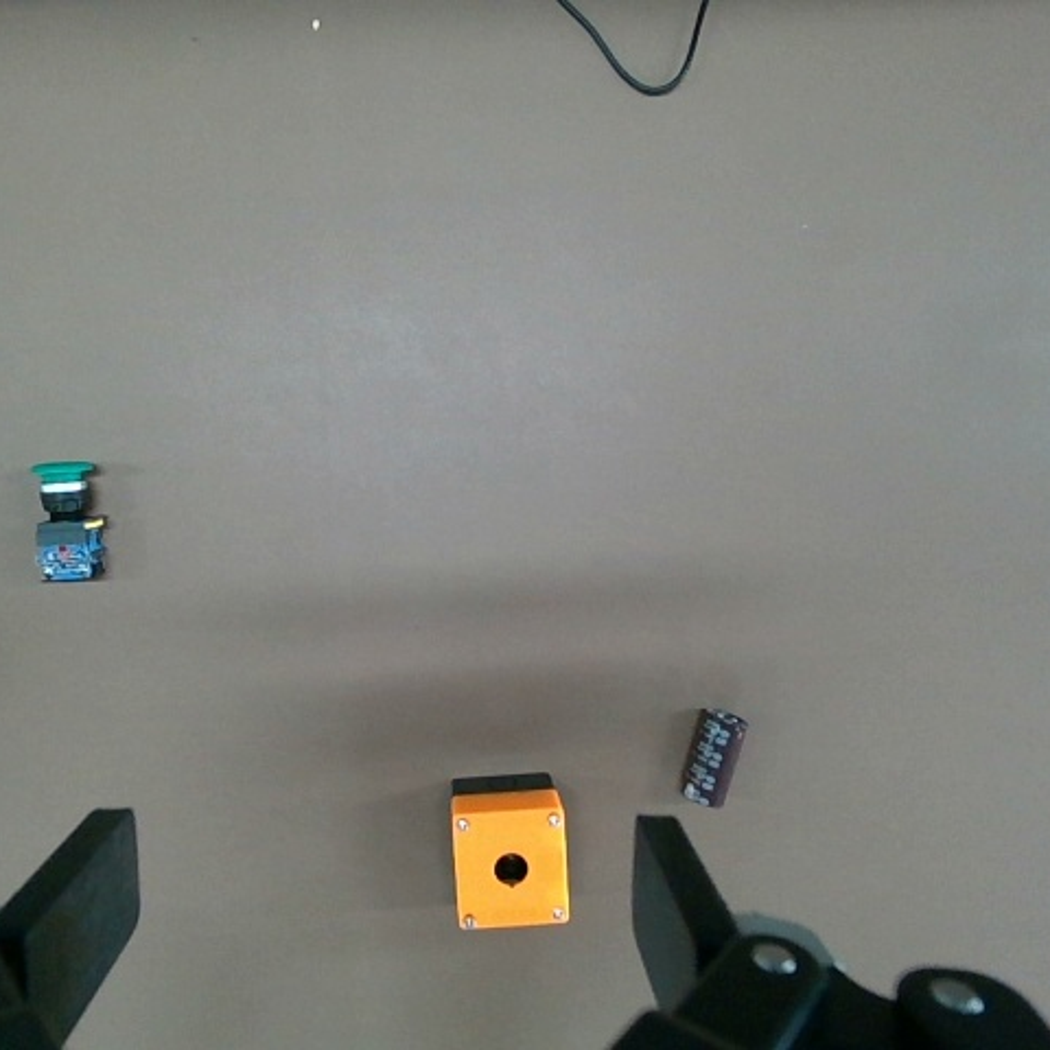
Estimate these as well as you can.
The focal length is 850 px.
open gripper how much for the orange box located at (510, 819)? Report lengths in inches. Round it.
Measured across, the orange box located at (510, 819) comes to 3 in.
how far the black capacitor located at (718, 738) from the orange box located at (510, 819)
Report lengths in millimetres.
The distance of the black capacitor located at (718, 738) from the orange box located at (510, 819) is about 157 mm.
